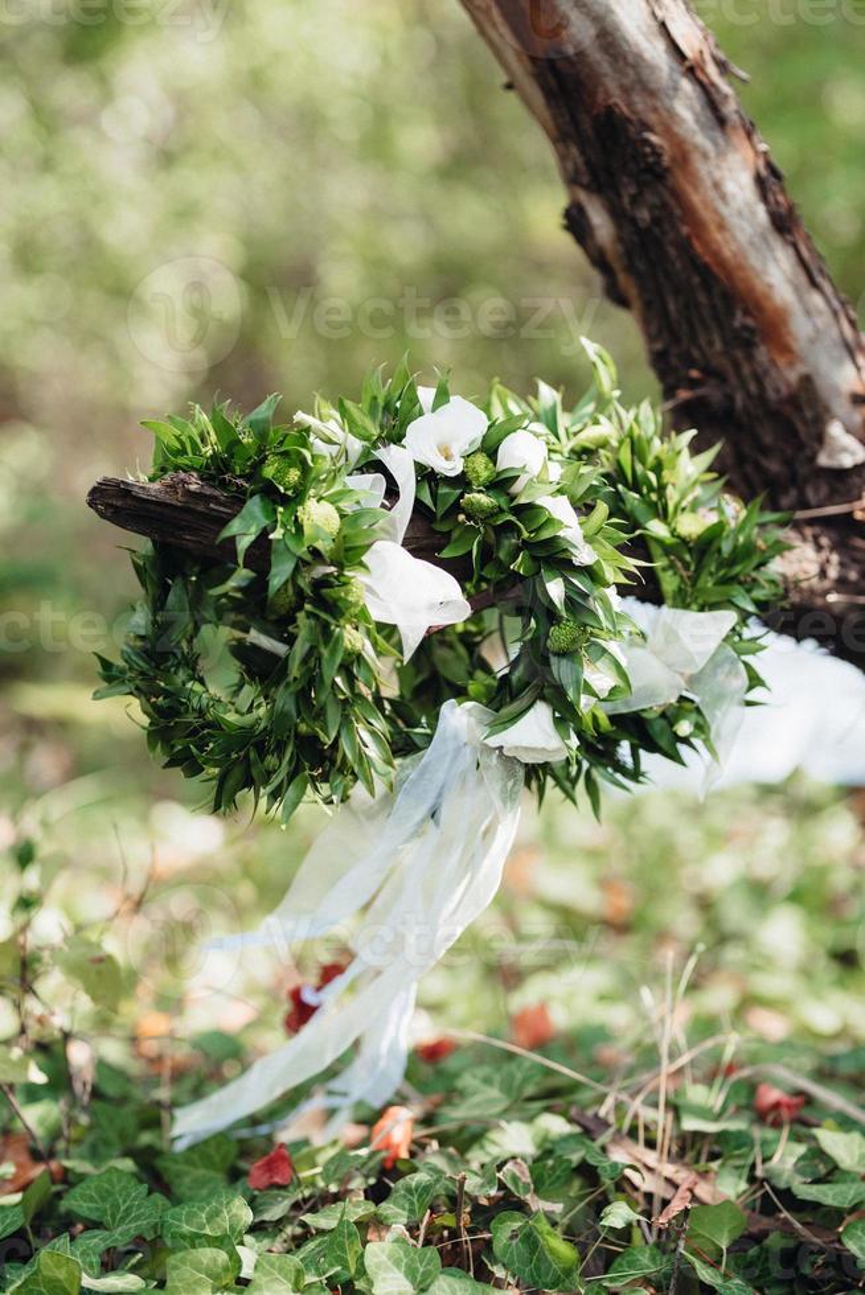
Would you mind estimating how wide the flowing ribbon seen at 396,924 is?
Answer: Approximately 8.8 centimetres
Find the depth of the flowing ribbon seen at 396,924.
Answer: Approximately 80.2 centimetres
